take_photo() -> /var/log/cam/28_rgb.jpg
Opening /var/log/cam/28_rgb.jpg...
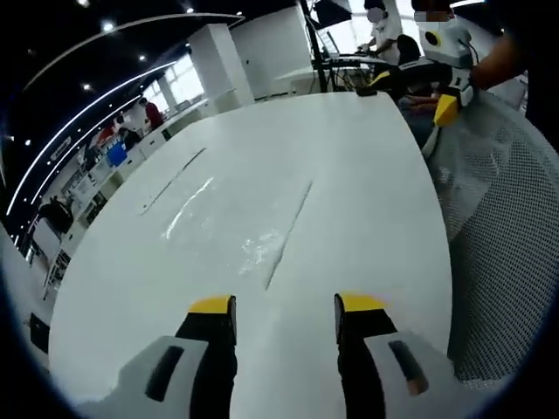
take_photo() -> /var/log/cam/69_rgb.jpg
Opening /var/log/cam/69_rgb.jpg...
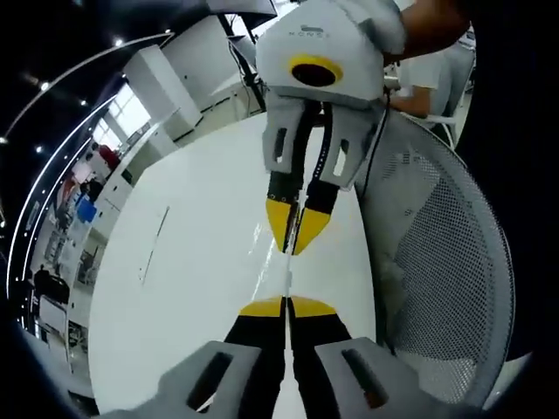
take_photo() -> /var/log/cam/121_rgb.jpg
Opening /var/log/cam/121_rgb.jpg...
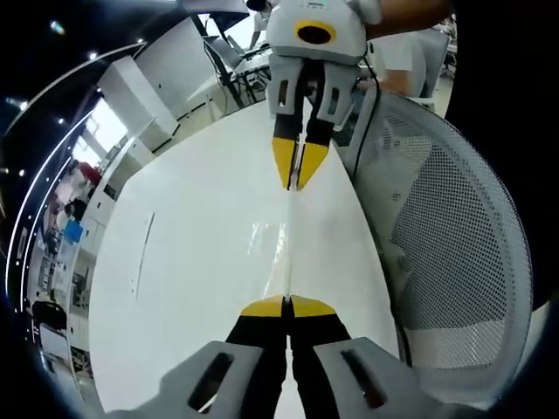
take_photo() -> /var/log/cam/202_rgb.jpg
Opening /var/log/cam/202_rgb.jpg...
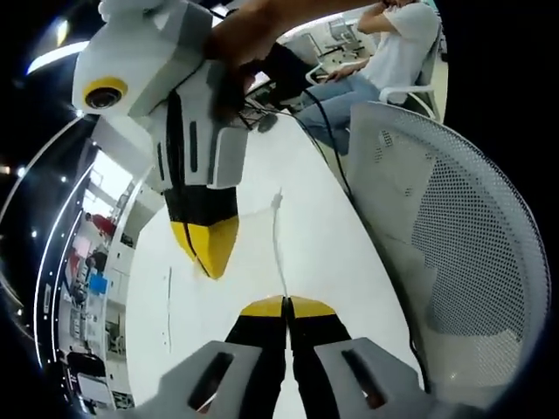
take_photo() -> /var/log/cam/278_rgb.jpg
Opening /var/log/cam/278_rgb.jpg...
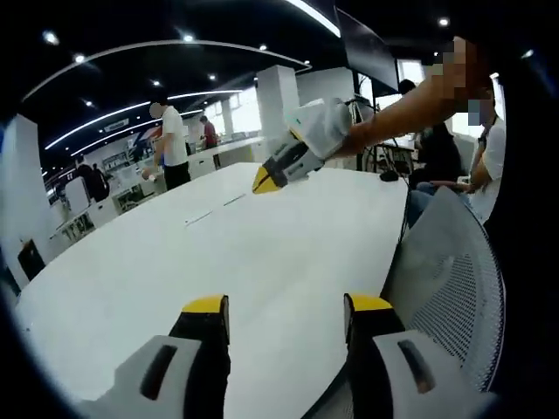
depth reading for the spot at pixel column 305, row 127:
21 cm
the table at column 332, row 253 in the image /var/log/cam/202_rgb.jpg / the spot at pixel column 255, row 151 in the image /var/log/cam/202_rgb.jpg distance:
45 cm
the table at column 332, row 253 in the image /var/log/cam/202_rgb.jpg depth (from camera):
29 cm
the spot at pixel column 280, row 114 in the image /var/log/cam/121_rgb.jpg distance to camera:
16 cm
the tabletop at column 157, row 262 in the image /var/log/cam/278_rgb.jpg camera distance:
40 cm
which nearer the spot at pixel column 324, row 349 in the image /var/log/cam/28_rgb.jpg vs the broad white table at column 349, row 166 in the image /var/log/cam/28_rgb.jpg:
The spot at pixel column 324, row 349 in the image /var/log/cam/28_rgb.jpg
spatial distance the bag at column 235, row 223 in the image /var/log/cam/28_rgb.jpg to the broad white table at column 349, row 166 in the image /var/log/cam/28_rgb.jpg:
20 cm
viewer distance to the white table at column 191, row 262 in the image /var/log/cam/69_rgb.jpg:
38 cm
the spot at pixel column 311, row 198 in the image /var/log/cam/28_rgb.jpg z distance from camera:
25 cm
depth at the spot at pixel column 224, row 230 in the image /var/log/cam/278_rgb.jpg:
52 cm
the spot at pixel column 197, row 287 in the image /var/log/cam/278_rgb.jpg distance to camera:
32 cm
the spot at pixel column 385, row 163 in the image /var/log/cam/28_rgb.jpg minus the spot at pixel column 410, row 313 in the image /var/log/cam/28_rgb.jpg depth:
15 cm
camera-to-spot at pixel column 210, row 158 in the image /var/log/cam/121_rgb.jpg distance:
55 cm
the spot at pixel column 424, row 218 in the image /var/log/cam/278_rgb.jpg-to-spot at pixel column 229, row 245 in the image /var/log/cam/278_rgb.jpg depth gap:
14 cm
